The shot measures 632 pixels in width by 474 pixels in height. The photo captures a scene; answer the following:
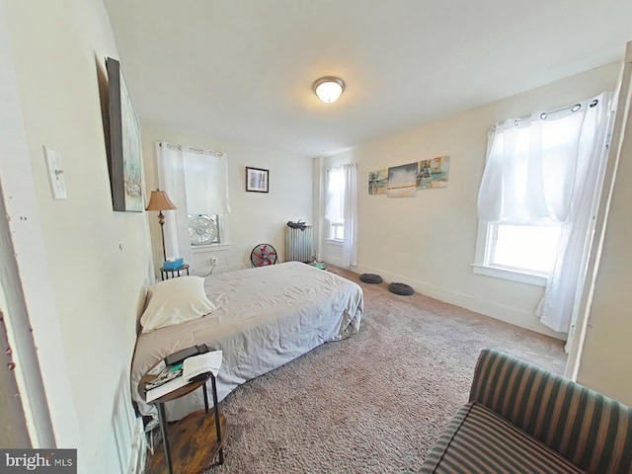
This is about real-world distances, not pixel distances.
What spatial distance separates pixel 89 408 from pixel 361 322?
2235mm

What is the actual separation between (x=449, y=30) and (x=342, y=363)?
2.61m

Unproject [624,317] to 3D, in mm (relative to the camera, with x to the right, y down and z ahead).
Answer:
(1504, 392, 1037)

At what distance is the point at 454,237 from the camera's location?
2.82m

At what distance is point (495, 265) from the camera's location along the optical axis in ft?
8.34

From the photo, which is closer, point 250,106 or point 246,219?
point 250,106

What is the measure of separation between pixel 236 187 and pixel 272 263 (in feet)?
5.24

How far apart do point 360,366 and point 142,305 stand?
6.07ft

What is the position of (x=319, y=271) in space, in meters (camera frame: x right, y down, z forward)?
(0.04, 0.43, 2.67)

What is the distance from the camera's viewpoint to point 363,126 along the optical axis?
3090mm

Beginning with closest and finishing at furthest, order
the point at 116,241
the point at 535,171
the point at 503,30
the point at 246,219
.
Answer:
1. the point at 116,241
2. the point at 503,30
3. the point at 535,171
4. the point at 246,219

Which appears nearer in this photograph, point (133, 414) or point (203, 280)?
point (133, 414)

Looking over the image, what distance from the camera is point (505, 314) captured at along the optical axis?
244 centimetres

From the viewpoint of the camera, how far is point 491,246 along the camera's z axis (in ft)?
8.38

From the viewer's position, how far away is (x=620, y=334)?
3.43 ft

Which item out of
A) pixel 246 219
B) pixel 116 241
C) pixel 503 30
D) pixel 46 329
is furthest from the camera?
pixel 246 219

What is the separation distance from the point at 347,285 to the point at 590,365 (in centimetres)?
160

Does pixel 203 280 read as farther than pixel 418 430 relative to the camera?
Yes

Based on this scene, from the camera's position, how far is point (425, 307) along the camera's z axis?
110 inches

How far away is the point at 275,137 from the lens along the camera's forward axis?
11.7 feet

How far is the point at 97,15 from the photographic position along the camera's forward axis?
1.13 metres

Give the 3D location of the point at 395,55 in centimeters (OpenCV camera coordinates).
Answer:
(63, -144, 169)

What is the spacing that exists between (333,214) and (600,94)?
3542 mm
